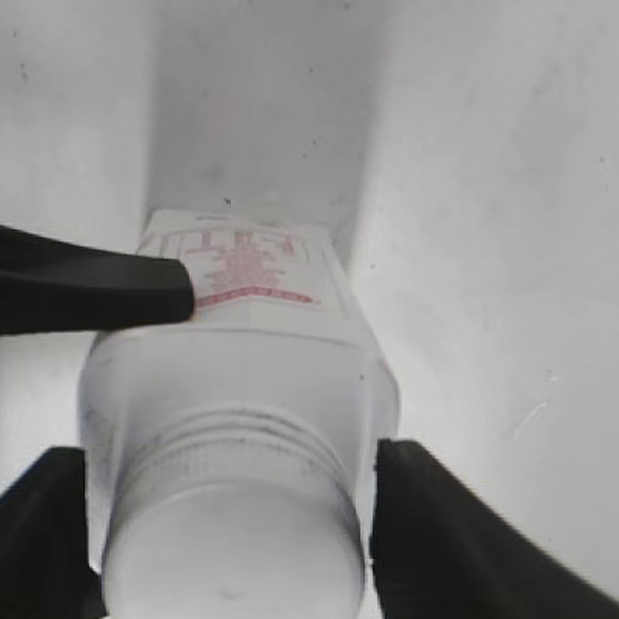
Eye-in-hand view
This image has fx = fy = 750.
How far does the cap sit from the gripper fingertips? 1.6 cm
